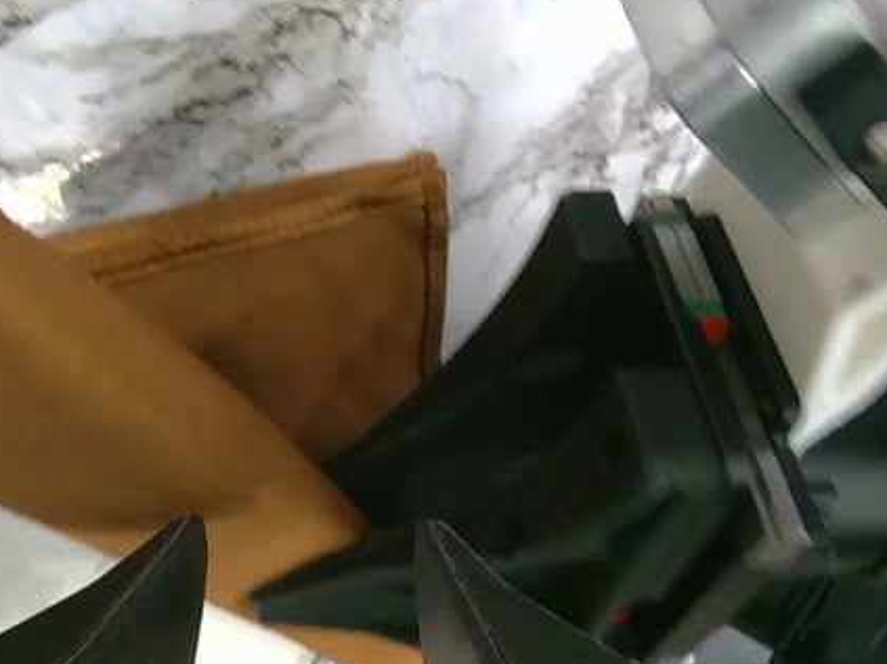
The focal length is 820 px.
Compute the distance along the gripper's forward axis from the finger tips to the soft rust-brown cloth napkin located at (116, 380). 1.9 cm
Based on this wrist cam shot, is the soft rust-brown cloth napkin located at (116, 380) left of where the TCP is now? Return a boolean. True
